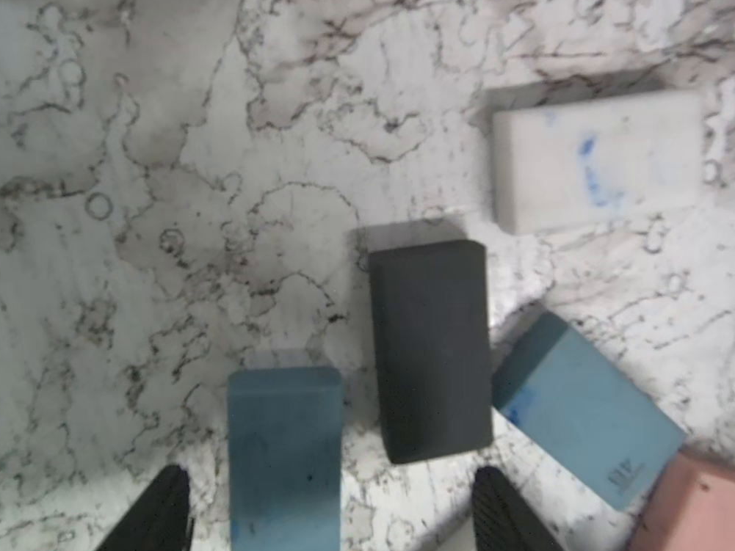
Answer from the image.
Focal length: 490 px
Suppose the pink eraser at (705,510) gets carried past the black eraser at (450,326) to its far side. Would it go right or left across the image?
left

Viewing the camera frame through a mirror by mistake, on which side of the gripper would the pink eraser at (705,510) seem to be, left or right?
left

